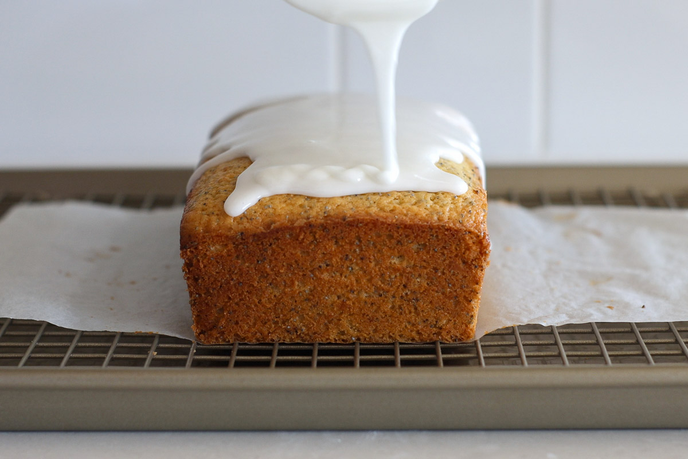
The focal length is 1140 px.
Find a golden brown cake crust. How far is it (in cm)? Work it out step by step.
Location: (336, 263)
Edges: (185, 265), (486, 261)
Span in pixels = sqrt((486 - 185)**2 + (265 - 261)**2) = 301 px
Actual span ~ 10.8 cm
Depth = focal length * actual span / span in pixels = 1140 * 10.8 / 301 = 40.9 cm
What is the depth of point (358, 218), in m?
0.40
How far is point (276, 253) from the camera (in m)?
0.41
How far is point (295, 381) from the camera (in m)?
0.37
